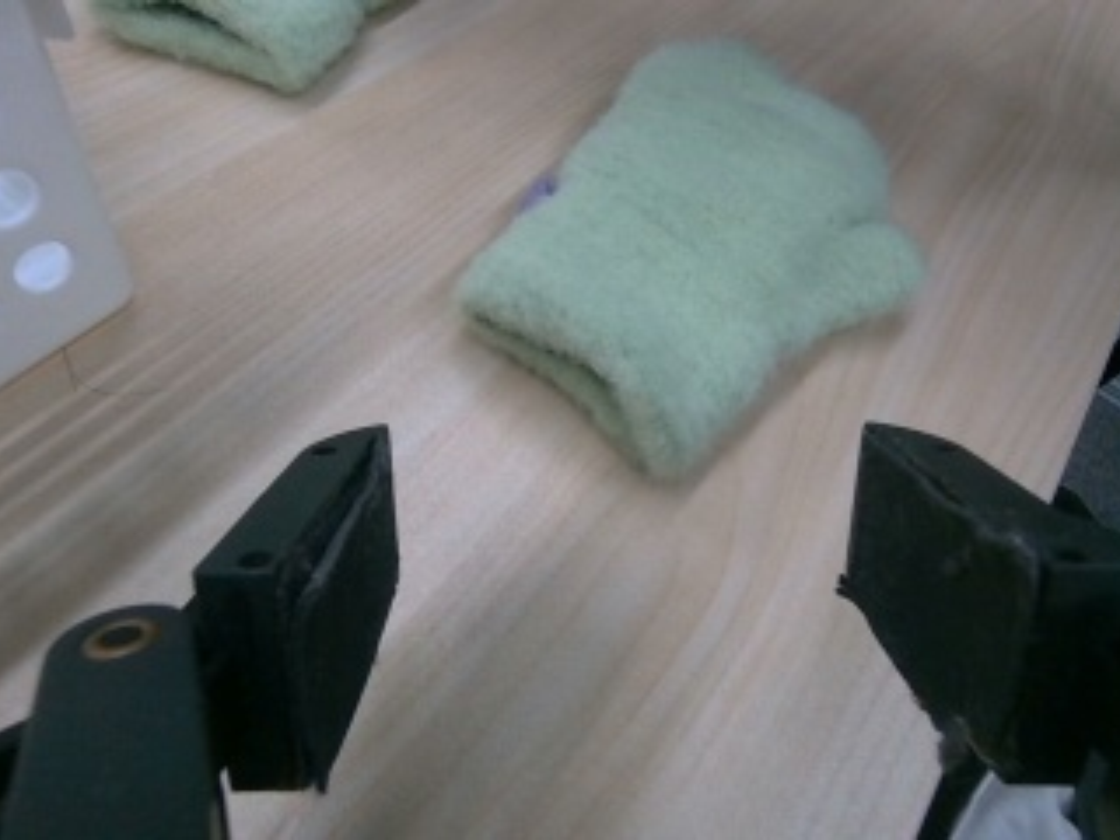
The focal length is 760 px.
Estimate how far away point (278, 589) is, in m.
0.065
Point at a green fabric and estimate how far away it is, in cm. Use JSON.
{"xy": [708, 250], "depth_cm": 16.0}
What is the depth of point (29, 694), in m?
0.112
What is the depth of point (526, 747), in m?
0.121
